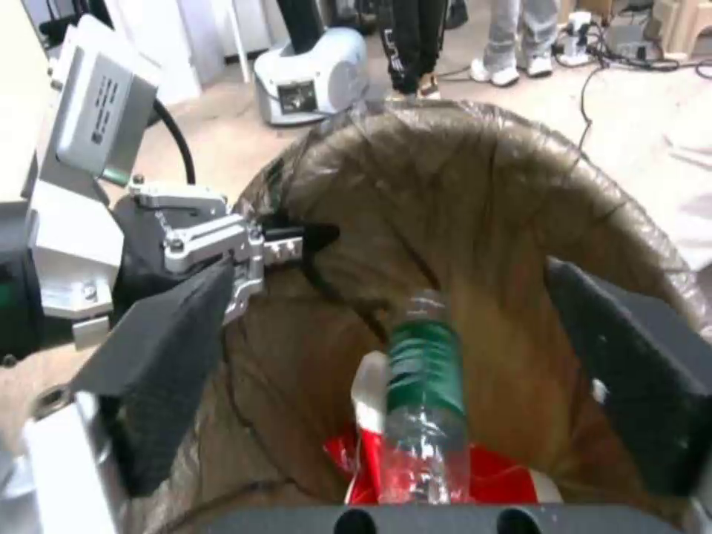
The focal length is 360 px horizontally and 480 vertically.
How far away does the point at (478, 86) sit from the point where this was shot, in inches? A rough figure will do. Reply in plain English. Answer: The point at (478, 86) sits 68 in from the camera.
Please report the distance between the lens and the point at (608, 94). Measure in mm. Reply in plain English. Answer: From the lens, the point at (608, 94) is about 1425 mm away.
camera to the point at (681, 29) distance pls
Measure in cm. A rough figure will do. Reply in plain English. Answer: In camera coordinates, the point at (681, 29) has a depth of 149 cm.
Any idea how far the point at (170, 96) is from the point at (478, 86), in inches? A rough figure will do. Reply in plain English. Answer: Taking depth into account, the point at (170, 96) and the point at (478, 86) are 77 in apart.
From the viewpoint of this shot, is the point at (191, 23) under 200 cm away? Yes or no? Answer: No
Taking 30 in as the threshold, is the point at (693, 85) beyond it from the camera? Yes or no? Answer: Yes
